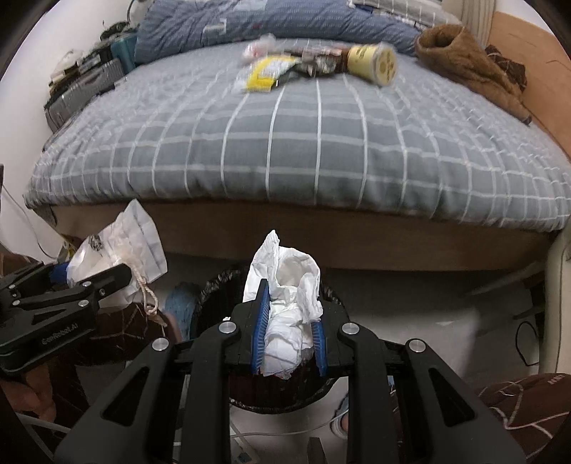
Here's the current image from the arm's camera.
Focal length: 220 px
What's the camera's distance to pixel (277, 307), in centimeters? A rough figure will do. 10
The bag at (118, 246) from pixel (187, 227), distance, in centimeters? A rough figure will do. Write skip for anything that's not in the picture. 20
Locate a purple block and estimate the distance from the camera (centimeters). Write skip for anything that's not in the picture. skip
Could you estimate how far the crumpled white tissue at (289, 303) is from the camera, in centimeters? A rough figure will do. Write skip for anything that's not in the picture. 10
